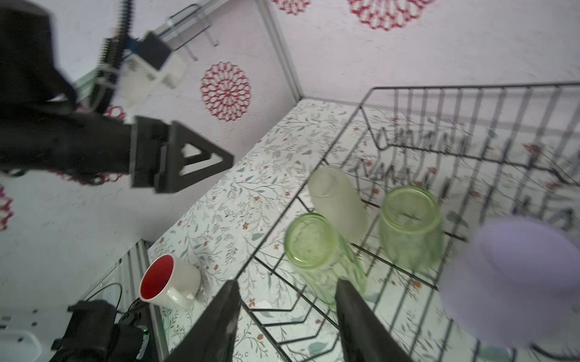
Prompt: Coming at the frosted tumbler at x=335, y=198 from the side nearest the gripper: is that from the left or right in the image?
Response: Left

Prompt: If I rotate the picture 90 degrees clockwise, is the gripper below or above the frosted tumbler at x=335, y=198?
Response: Above

Prompt: If a tool sweeps the lilac tumbler at x=510, y=284 rightward in the camera image, does the lilac tumbler at x=510, y=284 get closer to the white mug at x=172, y=278?
Response: No

Prompt: If something were placed exactly halfway between the white mug at x=172, y=278 and the lilac tumbler at x=510, y=284, would it appear to the left of the white mug at x=172, y=278?
Response: No

Prompt: If this image were a map with north pointing up, which of the lilac tumbler at x=510, y=284 or the frosted tumbler at x=335, y=198 would lie further north?
Response: The frosted tumbler

